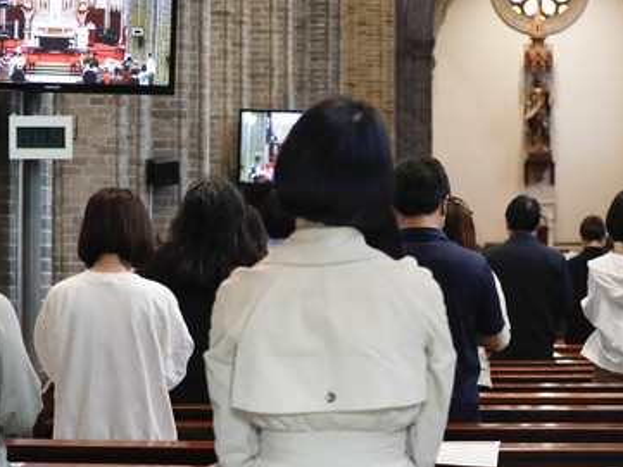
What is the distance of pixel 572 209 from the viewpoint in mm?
37212

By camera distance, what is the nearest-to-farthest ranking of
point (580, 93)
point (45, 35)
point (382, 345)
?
point (382, 345) < point (45, 35) < point (580, 93)

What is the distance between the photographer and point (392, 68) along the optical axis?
27.1 metres

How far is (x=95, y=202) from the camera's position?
4.84 meters

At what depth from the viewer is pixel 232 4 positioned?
647 inches

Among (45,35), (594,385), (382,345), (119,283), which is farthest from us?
(45,35)

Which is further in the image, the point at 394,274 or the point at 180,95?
the point at 180,95

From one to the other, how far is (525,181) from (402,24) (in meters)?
6.30

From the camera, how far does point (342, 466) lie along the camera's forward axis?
2578mm

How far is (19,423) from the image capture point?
3.87 m

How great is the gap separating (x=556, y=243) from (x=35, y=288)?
29290 mm

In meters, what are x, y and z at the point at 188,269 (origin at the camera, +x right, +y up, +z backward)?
(-0.47, -0.14, -5.28)

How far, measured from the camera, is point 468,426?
482 cm

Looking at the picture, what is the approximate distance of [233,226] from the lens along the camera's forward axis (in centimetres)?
524

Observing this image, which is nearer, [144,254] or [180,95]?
[144,254]

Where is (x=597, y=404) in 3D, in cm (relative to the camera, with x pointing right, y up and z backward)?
(129, -77, -615)

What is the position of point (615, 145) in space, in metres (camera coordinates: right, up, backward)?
(8.32, 2.41, -37.51)

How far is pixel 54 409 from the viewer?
5363 millimetres

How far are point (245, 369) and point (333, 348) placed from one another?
171 mm

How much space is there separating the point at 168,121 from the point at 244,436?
10.9 metres

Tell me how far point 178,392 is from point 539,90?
32.6 metres

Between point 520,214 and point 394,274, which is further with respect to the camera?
point 520,214

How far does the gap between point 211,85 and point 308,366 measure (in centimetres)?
1398
